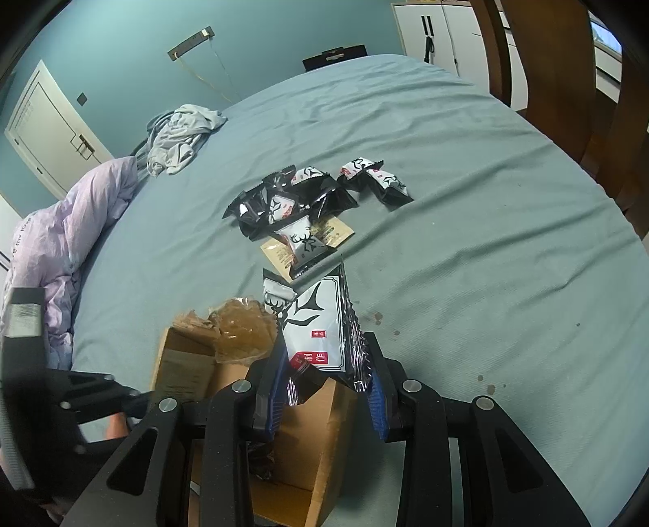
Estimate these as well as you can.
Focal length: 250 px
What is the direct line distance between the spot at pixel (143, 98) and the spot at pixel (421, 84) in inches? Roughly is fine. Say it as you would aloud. Seventy-three inches.
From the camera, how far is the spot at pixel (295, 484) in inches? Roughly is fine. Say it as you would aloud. Six inches.
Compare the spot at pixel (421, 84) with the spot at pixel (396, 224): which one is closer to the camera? The spot at pixel (396, 224).
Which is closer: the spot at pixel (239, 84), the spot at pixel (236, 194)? The spot at pixel (236, 194).
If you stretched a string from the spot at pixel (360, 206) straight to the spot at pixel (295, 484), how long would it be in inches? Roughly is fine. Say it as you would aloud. Twelve inches.
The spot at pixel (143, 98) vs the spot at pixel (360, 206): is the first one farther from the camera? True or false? True.
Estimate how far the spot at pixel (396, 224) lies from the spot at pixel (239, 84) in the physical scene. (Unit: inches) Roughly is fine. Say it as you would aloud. Sixty-seven inches.
